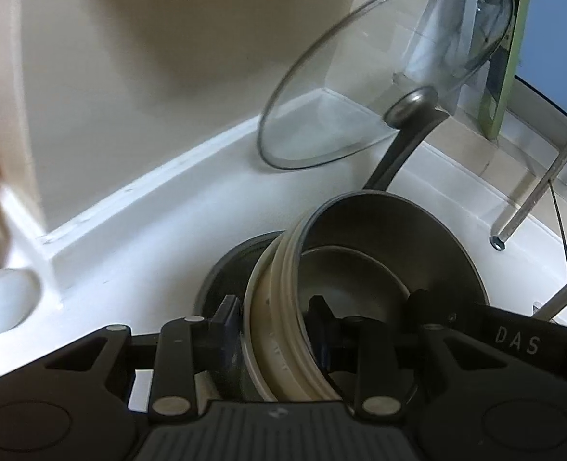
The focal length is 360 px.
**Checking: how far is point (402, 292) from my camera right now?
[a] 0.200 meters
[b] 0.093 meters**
a

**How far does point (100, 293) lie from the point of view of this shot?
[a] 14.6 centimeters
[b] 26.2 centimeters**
b

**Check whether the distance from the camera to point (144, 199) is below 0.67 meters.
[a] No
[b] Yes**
b

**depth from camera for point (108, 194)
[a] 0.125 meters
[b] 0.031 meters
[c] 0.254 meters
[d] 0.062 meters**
c

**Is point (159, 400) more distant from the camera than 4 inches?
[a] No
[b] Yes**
a

